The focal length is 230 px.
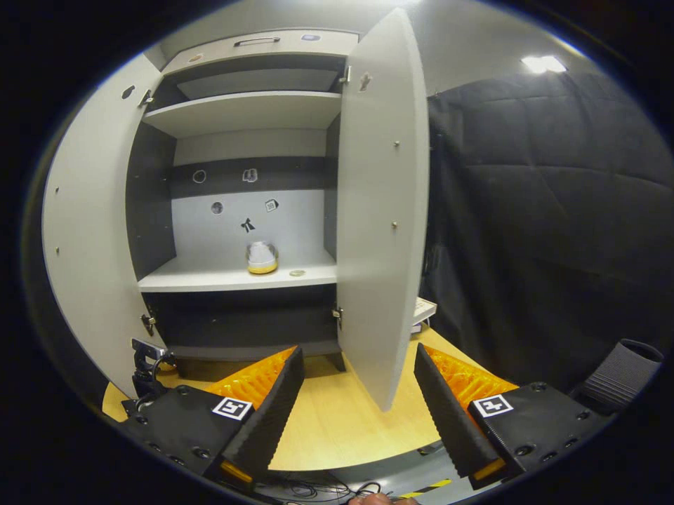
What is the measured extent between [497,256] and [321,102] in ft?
2.913

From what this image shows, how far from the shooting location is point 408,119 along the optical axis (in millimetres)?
171

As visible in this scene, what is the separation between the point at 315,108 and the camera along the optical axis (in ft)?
1.441

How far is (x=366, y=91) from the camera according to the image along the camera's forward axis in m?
0.254

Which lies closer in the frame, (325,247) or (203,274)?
(203,274)

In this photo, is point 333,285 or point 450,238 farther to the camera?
point 450,238

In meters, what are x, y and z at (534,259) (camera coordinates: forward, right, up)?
(0.584, 0.719, -0.025)

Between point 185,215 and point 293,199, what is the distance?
35.9 centimetres

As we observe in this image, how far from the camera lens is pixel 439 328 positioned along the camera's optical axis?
1.055 m

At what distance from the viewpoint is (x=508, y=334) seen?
682 millimetres

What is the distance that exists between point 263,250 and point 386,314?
296mm

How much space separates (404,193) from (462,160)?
937 millimetres

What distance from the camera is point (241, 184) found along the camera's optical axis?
615 millimetres

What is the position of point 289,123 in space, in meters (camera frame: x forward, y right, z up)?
(0.546, -0.148, 0.426)

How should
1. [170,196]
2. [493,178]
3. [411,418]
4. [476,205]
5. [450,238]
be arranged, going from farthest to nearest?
[450,238] > [476,205] > [493,178] > [170,196] > [411,418]

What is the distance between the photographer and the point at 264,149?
60.5 centimetres

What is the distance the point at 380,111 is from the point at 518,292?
878 millimetres

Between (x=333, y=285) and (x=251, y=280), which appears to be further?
(x=333, y=285)

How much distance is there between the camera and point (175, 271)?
0.453m

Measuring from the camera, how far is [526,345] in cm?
58.7

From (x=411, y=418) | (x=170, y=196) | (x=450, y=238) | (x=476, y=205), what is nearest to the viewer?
(x=411, y=418)

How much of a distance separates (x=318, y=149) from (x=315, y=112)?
0.595 feet

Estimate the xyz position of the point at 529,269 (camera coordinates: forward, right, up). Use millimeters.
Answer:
(611, 716, -69)
